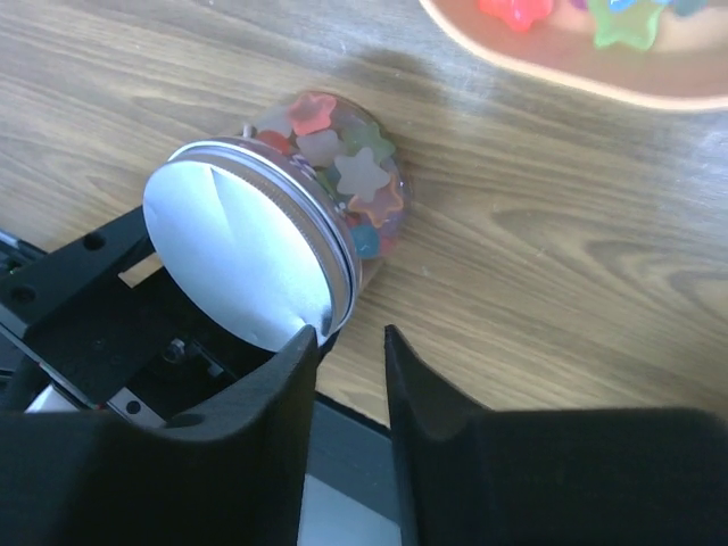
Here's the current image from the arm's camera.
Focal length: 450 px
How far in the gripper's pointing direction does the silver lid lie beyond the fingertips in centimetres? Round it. 2
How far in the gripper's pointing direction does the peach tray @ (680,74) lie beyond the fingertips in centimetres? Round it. 2
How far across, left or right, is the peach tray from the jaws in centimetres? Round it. right: 8
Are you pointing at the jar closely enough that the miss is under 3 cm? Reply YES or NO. NO.
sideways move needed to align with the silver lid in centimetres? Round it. left: 3
